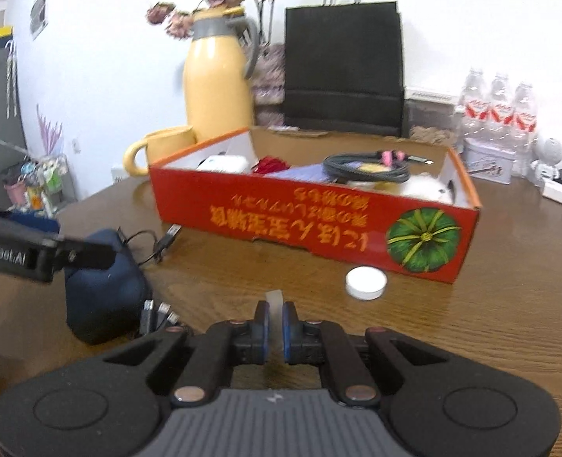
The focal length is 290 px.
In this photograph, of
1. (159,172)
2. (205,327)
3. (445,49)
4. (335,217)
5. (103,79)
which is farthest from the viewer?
(103,79)

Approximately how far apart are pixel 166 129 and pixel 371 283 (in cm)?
49.8

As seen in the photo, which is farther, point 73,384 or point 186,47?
point 186,47

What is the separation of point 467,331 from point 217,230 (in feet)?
0.816

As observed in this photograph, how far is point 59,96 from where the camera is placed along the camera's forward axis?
1.207 metres

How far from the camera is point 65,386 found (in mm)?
45

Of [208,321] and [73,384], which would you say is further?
[208,321]

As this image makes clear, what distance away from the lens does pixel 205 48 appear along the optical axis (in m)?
0.463

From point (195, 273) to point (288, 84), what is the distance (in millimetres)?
503

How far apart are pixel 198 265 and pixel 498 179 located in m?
0.539

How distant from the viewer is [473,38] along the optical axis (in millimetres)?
431

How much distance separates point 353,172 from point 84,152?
1.568 meters

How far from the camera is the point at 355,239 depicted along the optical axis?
0.234m

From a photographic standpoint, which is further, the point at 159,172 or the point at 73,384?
the point at 159,172

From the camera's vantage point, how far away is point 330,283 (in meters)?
0.226

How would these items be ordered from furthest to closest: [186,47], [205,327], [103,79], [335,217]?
[103,79], [186,47], [335,217], [205,327]

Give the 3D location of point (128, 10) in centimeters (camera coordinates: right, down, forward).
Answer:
(-57.6, -84.0, 77.0)

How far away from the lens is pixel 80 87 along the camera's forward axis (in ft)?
3.542

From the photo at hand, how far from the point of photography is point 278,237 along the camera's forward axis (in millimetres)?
267

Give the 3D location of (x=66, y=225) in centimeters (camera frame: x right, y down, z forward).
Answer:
(-31.7, -0.7, 34.8)

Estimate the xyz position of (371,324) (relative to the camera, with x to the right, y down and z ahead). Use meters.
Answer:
(0.063, 0.065, 0.186)

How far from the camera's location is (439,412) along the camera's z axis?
0.043 m

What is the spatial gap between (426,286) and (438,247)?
0.035 metres
